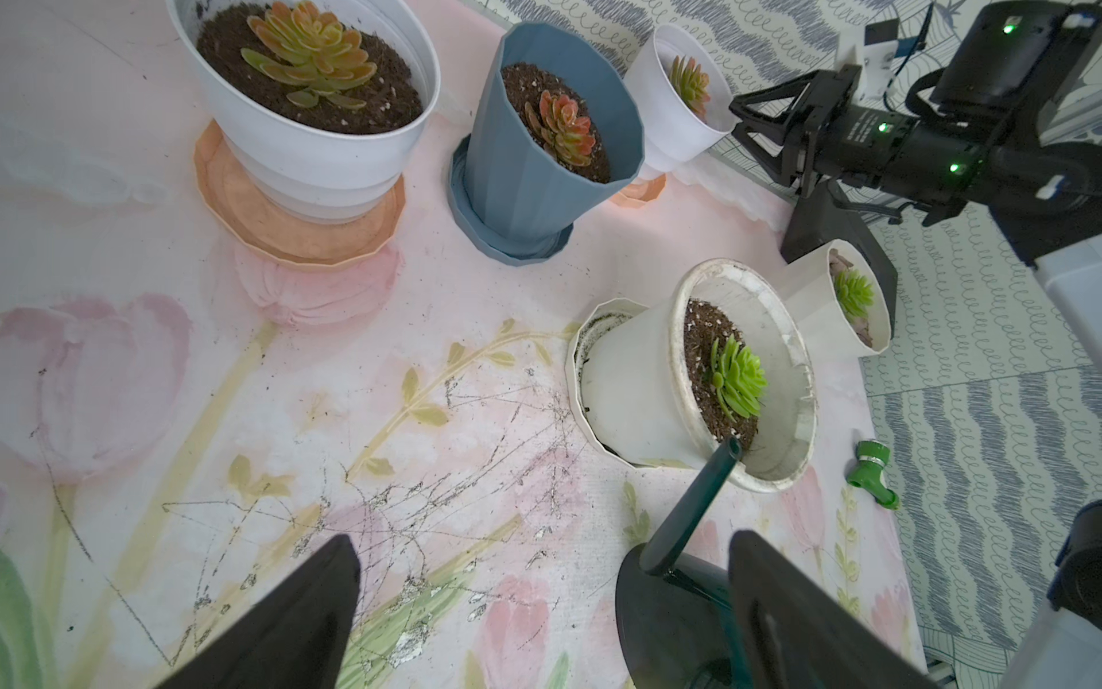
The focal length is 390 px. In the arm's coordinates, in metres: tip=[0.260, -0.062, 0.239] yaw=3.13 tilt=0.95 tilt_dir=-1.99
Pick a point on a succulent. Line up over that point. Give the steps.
Succulent: pixel (564, 130)
Spot straight below the gripper: (395, 517)
Error right in the picture ~ 0.075 m
Error up in the picture ~ 0.267 m
Picture right, in the arm's axes = (cos(yaw), sin(yaw)) = (cos(3.13), sin(3.13)) = (-1.000, 0.012)
Picture up, in the arm's axes = (-sin(yaw), cos(yaw)) = (-0.012, -1.000)
Move = error right * picture right + error up * picture up = 0.075 * (-1.000, 0.012) + 0.267 * (-0.012, -1.000) = (-0.078, -0.266) m
Target = tip + move = (0.260, -0.062) + (-0.078, -0.266) = (0.182, -0.328) m
Distance to move = sqrt((-0.078)**2 + (-0.266)**2) = 0.277 m
Lined up before the move (within 0.02 m)? 0.277 >= 0.02, so no
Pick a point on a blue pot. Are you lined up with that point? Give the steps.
Blue pot: pixel (526, 199)
Spot straight below the gripper: (395, 517)
Error right in the picture ~ 0.055 m
Error up in the picture ~ 0.218 m
Picture right, in the arm's axes = (cos(yaw), sin(yaw)) = (cos(3.13), sin(3.13)) = (-1.000, 0.012)
Picture up, in the arm's axes = (-sin(yaw), cos(yaw)) = (-0.012, -1.000)
Move = error right * picture right + error up * picture up = 0.055 * (-1.000, 0.012) + 0.218 * (-0.012, -1.000) = (-0.058, -0.217) m
Target = tip + move = (0.260, -0.062) + (-0.058, -0.217) = (0.202, -0.279) m
Distance to move = sqrt((-0.058)**2 + (-0.217)**2) = 0.225 m
Lined up (within 0.02 m)? 0.225 >= 0.02, so no
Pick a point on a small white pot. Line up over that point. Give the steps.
Small white pot: pixel (327, 175)
Spot straight below the gripper: (395, 517)
Error right in the picture ~ -0.076 m
Error up in the picture ~ 0.178 m
Picture right, in the arm's axes = (cos(yaw), sin(yaw)) = (cos(3.13), sin(3.13)) = (-1.000, 0.012)
Picture up, in the arm's axes = (-sin(yaw), cos(yaw)) = (-0.012, -1.000)
Move = error right * picture right + error up * picture up = -0.076 * (-1.000, 0.012) + 0.178 * (-0.012, -1.000) = (0.074, -0.179) m
Target = tip + move = (0.260, -0.062) + (0.074, -0.179) = (0.334, -0.241) m
Distance to move = sqrt(0.074**2 + (-0.179)**2) = 0.194 m
Lined up before the move (within 0.02 m)? 0.194 >= 0.02, so no
